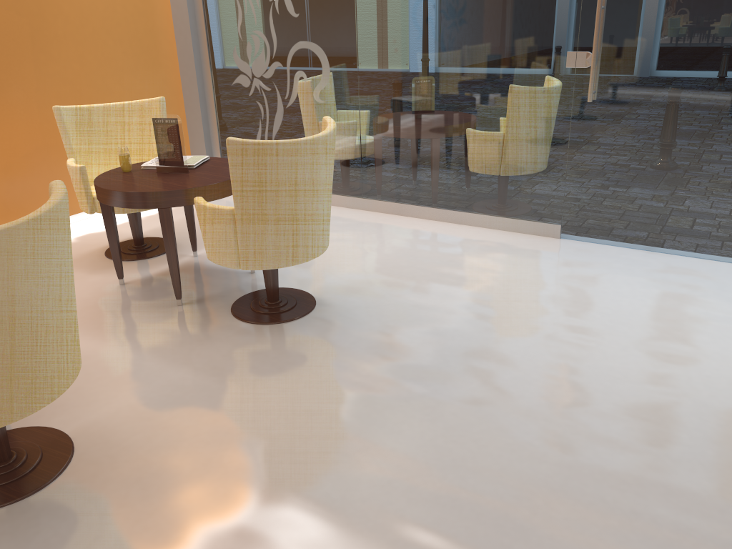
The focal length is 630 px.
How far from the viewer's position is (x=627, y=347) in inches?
119

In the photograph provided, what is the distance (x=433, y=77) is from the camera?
4.57 metres

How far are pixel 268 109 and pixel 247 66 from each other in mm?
400

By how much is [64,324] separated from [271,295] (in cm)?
149

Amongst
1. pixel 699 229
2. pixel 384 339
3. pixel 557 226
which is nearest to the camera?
pixel 384 339

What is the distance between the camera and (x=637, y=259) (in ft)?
13.3

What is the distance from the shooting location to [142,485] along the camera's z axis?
7.34ft

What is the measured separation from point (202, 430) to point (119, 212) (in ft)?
7.07

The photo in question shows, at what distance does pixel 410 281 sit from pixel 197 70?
10.2 ft

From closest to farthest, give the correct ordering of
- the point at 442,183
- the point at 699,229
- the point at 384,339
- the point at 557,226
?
1. the point at 384,339
2. the point at 699,229
3. the point at 557,226
4. the point at 442,183

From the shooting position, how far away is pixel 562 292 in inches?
143

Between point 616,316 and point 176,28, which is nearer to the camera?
point 616,316

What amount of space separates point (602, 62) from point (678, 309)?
162 cm

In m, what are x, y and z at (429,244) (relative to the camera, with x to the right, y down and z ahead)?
(0.45, -0.21, 4.44)

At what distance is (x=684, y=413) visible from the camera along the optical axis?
2.53 m

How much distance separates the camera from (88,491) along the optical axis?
2.22 meters

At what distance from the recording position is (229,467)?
2.31 metres

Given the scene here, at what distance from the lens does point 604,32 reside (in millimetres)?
3887

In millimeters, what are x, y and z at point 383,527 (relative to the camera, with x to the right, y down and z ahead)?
(56, 806, 2016)

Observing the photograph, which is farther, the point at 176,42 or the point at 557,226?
the point at 176,42

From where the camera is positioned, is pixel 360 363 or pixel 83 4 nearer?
pixel 360 363

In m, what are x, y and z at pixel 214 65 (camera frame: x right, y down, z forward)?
(-1.33, -1.84, 5.59)

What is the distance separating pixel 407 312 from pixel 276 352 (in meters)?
0.77
